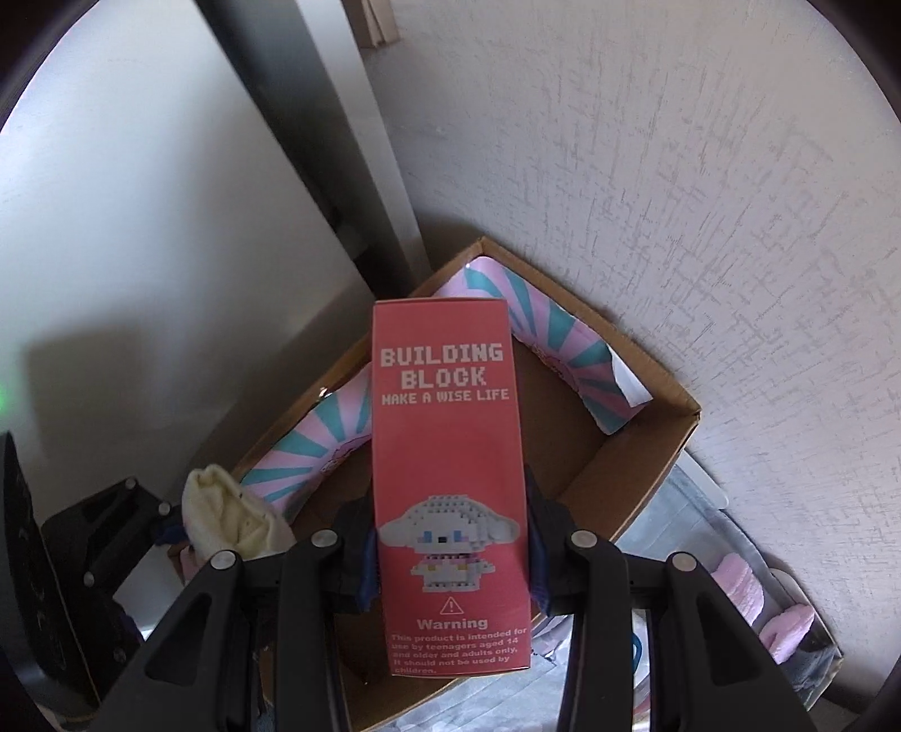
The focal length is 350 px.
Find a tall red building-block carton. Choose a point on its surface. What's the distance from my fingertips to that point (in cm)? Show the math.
Where the fingertips would meet: pixel (455, 476), depth ≈ 12.9 cm
Tall red building-block carton: pixel (451, 479), depth ≈ 8.3 cm
Ahead = object depth − fingertip depth = 8.3 − 12.9 = -4.6 cm
Right of the fingertips ≈ -0.1 cm
Down from the fingertips ≈ -1.2 cm
Distance = √(ahead² + right² + down²) = √((-4.6)² + (-0.1)² + (-1.2)²) = 4.8 cm
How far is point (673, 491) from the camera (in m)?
0.195
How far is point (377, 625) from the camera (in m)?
0.195
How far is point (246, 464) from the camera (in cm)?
18.0
